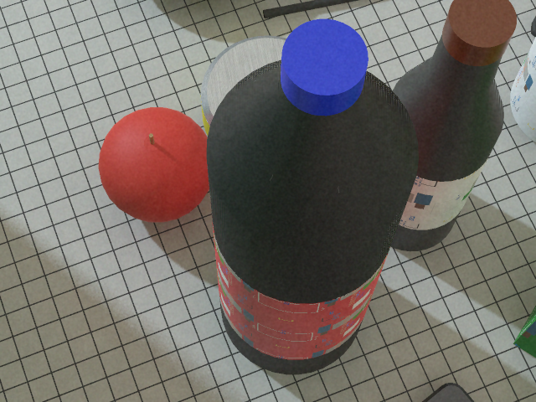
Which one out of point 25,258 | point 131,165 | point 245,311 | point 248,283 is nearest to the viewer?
point 248,283

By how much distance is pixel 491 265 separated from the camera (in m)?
0.670

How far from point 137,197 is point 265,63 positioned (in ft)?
0.410

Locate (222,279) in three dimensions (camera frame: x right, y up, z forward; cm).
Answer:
(-2.3, -4.0, 54.8)

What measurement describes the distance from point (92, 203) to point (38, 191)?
3.5 centimetres

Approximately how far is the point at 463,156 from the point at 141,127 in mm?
196

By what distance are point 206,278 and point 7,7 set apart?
0.238 meters

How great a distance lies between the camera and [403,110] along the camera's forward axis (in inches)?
17.42

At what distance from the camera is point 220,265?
53.1 centimetres

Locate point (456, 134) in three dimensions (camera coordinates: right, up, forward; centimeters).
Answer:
(9.3, 3.3, 52.8)

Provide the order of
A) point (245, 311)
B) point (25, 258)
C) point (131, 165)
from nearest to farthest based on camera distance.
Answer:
point (245, 311) → point (131, 165) → point (25, 258)

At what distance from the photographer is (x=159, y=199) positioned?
62.9 cm

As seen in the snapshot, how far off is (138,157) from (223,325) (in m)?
0.116

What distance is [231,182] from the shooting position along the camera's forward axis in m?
0.426

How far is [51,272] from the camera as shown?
0.664 meters

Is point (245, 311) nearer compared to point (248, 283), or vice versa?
point (248, 283)

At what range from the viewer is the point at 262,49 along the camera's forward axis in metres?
0.684

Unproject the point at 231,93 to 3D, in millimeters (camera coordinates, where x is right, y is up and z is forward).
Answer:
(-15, 45, 444)

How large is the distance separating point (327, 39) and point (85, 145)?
0.353 m

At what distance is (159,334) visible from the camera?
2.136ft

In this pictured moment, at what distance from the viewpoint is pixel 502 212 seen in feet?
2.243

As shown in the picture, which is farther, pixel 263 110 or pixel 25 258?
pixel 25 258
